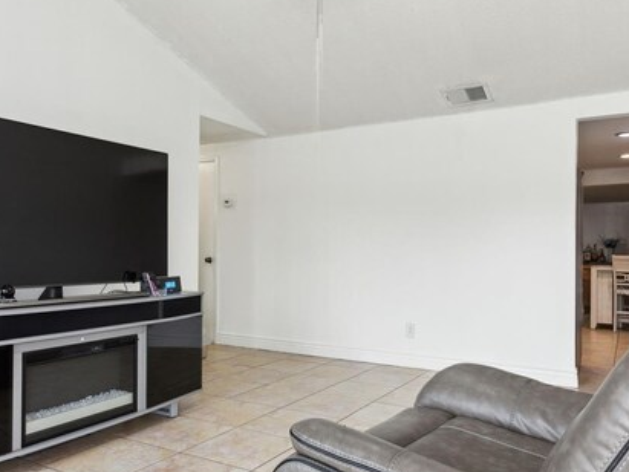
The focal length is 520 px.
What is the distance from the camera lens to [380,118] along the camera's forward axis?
4.63 m

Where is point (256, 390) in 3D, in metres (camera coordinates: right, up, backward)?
(-0.42, -1.12, -3.71)

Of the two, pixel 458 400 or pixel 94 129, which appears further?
pixel 94 129

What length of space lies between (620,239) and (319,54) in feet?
22.4

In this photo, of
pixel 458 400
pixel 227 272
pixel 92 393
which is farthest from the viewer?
pixel 227 272

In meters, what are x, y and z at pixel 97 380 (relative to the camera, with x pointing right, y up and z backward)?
(-1.15, -0.77, -2.69)

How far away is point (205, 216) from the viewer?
5.68 metres

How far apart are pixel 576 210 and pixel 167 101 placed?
326cm

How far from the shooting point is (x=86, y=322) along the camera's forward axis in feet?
8.36

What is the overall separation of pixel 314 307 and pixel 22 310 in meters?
3.06

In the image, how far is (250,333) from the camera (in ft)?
17.6

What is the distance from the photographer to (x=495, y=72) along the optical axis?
374 centimetres

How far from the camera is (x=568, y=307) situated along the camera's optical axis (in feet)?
12.8

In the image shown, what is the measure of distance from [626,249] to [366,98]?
20.5ft

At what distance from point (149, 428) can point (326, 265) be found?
97.0 inches

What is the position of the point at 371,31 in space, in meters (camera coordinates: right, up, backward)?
(0.39, 1.39, -3.58)

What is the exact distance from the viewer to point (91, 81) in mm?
3498

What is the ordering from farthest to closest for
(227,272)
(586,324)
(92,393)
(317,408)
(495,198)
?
(586,324) > (227,272) > (495,198) > (317,408) > (92,393)

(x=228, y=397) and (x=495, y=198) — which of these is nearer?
(x=228, y=397)

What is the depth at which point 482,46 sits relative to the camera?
11.5 feet

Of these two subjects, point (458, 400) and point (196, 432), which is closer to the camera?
point (458, 400)

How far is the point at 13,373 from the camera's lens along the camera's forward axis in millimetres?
2247

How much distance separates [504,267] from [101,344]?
10.0 feet
